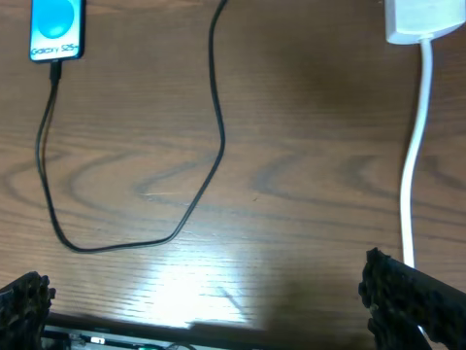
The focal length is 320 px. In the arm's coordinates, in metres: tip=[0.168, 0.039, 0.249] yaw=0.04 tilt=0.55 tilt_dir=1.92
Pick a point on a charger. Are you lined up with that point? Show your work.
Charger: at (420, 19)
Going straight down, the gripper lands at: (236, 227)
Gap right in the picture ~ 0.180 m
Gap up in the picture ~ 0.204 m
Picture right, in the arm's axes = (cos(yaw), sin(yaw)) = (cos(0.04), sin(0.04)) = (0.999, 0.040)
Picture up, in the arm's axes = (-sin(yaw), cos(yaw)) = (-0.040, 0.999)
Move = gap right * picture right + gap up * picture up = 0.180 * (0.999, 0.040) + 0.204 * (-0.040, 0.999) = (0.172, 0.211) m
New position = tip + move = (0.168, 0.039) + (0.172, 0.211) = (0.340, 0.250) m
Length of the move = sqrt(0.172**2 + 0.211**2) = 0.272 m
Lined up (within 0.02 m)? 0.272 >= 0.02, so no
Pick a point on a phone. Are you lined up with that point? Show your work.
Phone: at (57, 15)
Going straight down, the gripper lands at: (236, 227)
Gap right in the picture ~ -0.224 m
Gap up in the picture ~ 0.264 m
Picture right, in the arm's axes = (cos(yaw), sin(yaw)) = (cos(0.04), sin(0.04)) = (0.999, 0.040)
Picture up, in the arm's axes = (-sin(yaw), cos(yaw)) = (-0.040, 0.999)
Move = gap right * picture right + gap up * picture up = -0.224 * (0.999, 0.040) + 0.264 * (-0.040, 0.999) = (-0.234, 0.255) m
New position = tip + move = (0.168, 0.039) + (-0.234, 0.255) = (-0.066, 0.294) m
Length of the move = sqrt((-0.234)**2 + 0.255**2) = 0.346 m
Lined up (within 0.02 m)? 0.346 >= 0.02, so no
